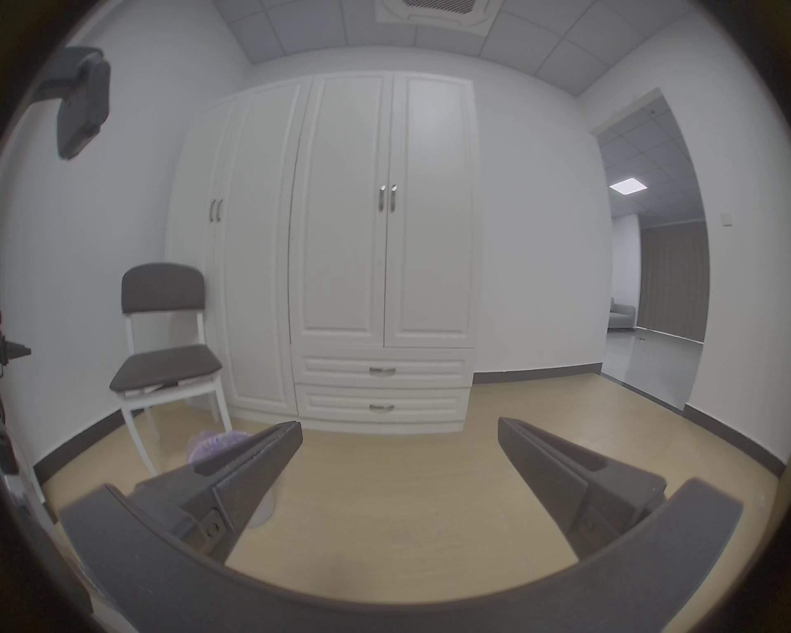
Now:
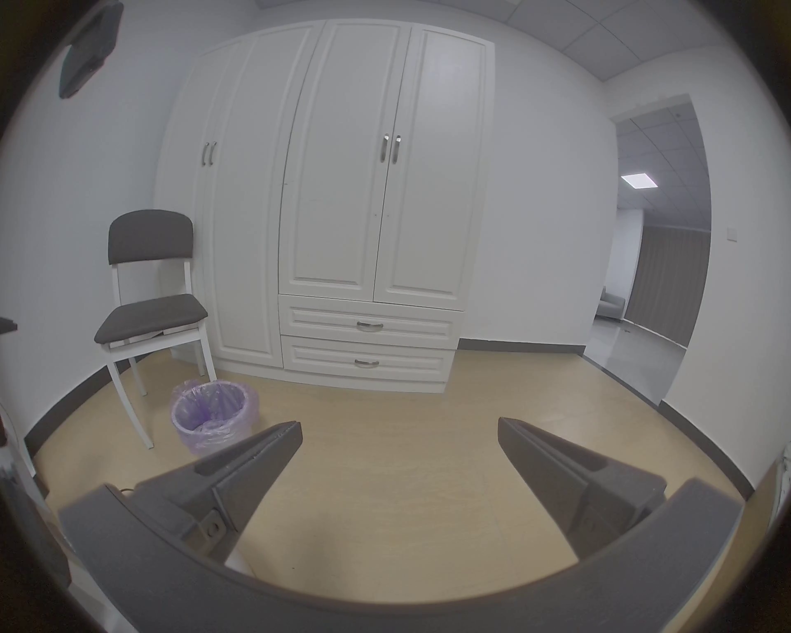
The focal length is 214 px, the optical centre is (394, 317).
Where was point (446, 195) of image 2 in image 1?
[445, 236]
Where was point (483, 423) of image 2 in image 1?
[505, 458]
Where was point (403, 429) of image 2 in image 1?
[423, 472]
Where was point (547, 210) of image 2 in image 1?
[544, 234]
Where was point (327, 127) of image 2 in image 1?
[327, 181]
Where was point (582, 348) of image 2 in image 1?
[599, 365]
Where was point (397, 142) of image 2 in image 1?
[393, 191]
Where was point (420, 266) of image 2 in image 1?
[427, 308]
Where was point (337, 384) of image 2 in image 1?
[353, 430]
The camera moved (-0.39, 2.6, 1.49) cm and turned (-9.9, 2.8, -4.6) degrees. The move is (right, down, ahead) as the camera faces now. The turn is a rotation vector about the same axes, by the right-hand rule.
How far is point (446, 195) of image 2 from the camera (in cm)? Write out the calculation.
Match in image 1: (445, 236)
Lens distortion: too large to triangulate
Estimated depth ~ 74.7 cm
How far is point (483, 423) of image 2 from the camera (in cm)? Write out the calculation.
Match in image 1: (505, 458)
Lens distortion: too large to triangulate
Estimated depth ~ 85.4 cm
